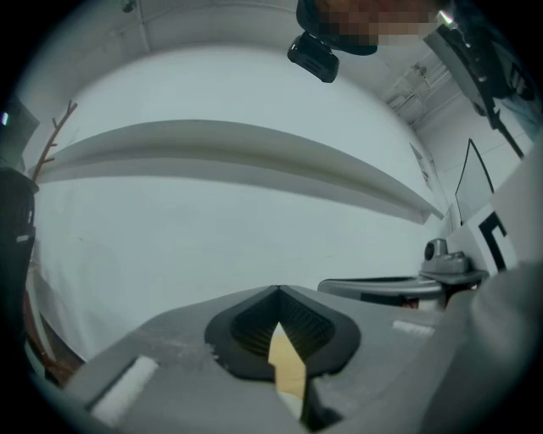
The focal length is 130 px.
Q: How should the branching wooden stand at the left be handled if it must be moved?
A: It should be held firmly by its main upright and kept vertical so that it does not tip over.
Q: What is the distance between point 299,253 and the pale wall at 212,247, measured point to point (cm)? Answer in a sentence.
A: That's roughly 32.9 cm.
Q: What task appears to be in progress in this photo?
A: No specific task is evident, as the gripper is simply facing a mostly bare wall.
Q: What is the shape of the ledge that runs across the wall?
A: It is a long, narrow strip that appears curved through the wide-angle lens.
